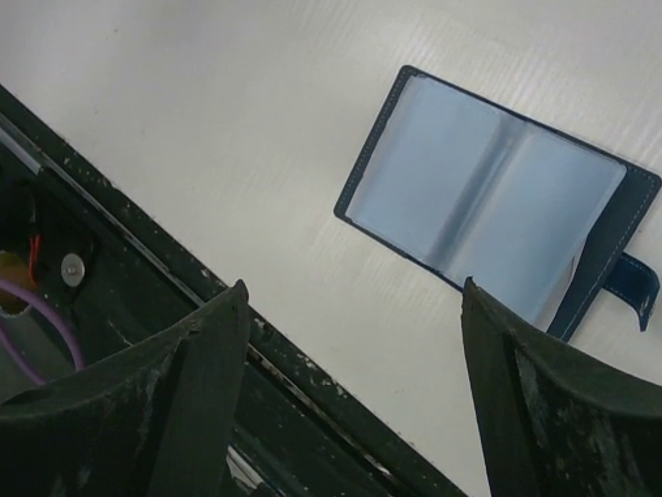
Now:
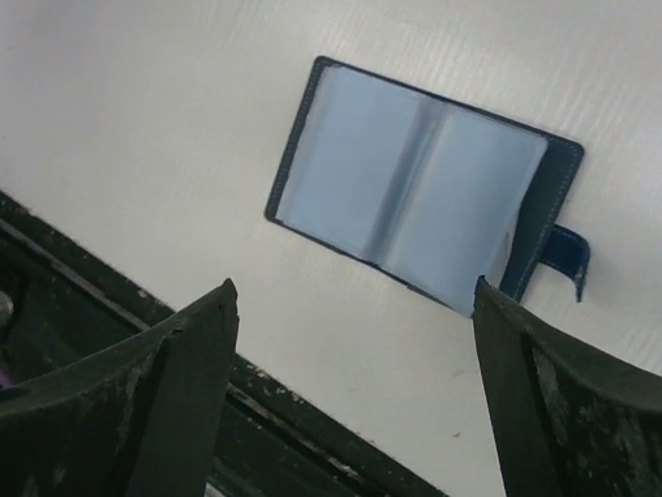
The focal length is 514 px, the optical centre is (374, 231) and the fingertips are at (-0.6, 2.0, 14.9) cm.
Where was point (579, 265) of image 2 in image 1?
[646, 295]
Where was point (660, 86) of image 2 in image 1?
out of view
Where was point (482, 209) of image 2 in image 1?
[552, 229]
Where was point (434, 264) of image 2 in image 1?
[498, 279]
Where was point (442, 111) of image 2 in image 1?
[522, 130]
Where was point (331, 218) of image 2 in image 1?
[399, 221]
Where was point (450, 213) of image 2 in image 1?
[518, 230]
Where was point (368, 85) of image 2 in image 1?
[450, 97]
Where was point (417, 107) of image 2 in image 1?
[497, 123]
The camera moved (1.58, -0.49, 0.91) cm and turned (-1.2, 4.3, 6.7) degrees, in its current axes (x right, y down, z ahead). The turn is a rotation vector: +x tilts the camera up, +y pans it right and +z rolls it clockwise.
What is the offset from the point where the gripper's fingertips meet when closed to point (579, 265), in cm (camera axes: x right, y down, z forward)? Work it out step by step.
Same point in image 1: (646, 295)
Lens distortion: small
Corrected for the turn = (646, 295) rotated by (1.2, -4.3, -6.7) degrees = (603, 253)
Parallax in x = 603 - 579 = 24 px
Pixels from centre = 603 - 374 = 229 px
Depth = (focal length * move right - pixels from centre * move ahead) / parallax = (514 * 1.58 - 229 * 0.91) / 24 = (812.12 - 208.39) / 24 = 603.73 / 24 = 25.2 cm
Right of the camera = (x - centre x) * depth / focal length = (579 - 374) * 25.2 / 514 = 10.1 cm
Down from the camera = (y - centre y) * depth / focal length = (265 - 231) * 25.2 / 514 = 1.7 cm
Offset = (right, down, depth) - fingertips = (10.1, 1.7, 25.2) - (-0.6, 2.0, 14.9) = (10.7, -0.3, 10.3) cm
Between the fingers? no
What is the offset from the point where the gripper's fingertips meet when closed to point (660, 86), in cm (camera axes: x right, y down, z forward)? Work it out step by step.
Same point in image 1: out of view, so can't triangulate
Estimated depth: about 24.1 cm
Right of the camera: about 13.6 cm
Down from the camera: about -6.9 cm
Offset = (right, down, depth) - fingertips = (13.6, -6.9, 24.1) - (-0.6, 2.0, 14.9) = (14.2, -8.9, 9.2) cm
Between the fingers? no
